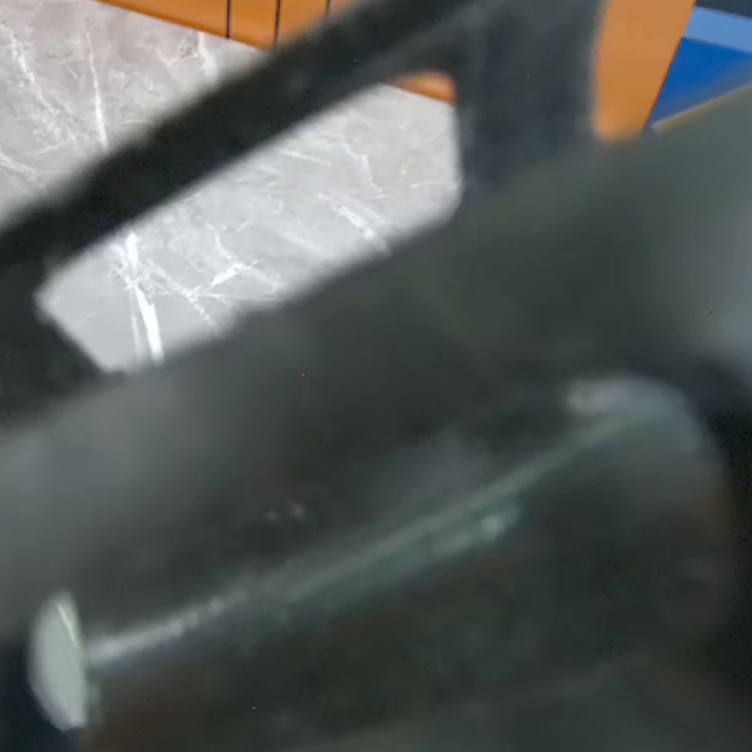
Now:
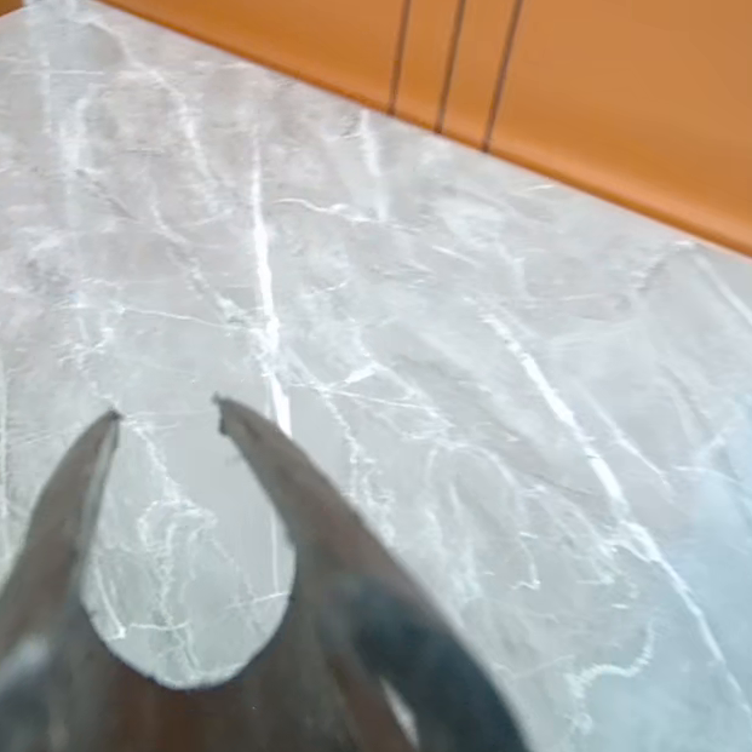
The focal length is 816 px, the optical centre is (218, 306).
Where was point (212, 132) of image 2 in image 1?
[47, 63]
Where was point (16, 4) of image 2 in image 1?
out of view
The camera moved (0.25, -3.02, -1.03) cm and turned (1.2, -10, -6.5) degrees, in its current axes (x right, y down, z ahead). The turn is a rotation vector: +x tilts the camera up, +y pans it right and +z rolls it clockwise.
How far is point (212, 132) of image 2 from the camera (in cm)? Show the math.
Match in image 1: (47, 63)
Lens distortion: small, but non-square pixels can throw off triangulation
Depth by eye ~ 52.6 cm
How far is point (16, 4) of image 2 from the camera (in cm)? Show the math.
Match in image 1: out of view, so can't triangulate
Depth by eye ~ 72.4 cm
